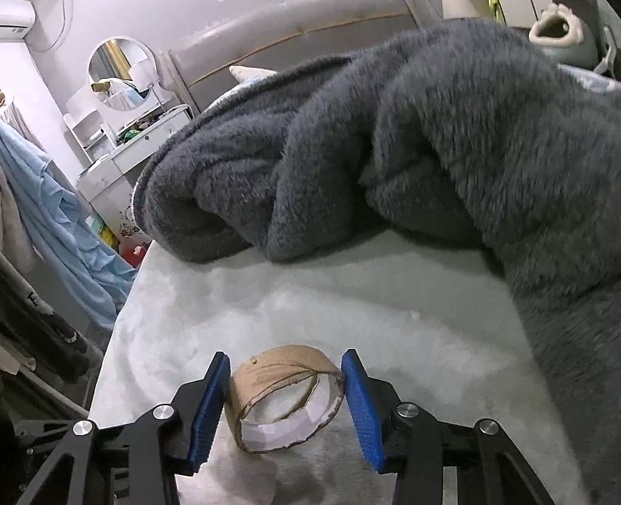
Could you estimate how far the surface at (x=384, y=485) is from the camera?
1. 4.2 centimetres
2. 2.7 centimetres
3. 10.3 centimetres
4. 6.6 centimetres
3.

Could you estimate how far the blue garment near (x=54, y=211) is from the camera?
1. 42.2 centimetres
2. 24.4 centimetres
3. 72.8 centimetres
3.

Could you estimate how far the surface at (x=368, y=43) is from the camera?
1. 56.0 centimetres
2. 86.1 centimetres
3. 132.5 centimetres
3.

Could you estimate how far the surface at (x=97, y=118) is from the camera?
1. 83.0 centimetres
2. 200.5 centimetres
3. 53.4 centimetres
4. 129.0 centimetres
4.

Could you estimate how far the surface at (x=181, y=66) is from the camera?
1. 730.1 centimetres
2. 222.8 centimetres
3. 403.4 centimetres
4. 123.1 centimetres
4.

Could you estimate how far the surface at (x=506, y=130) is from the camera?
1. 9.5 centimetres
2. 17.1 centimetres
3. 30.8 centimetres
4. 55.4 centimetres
1.

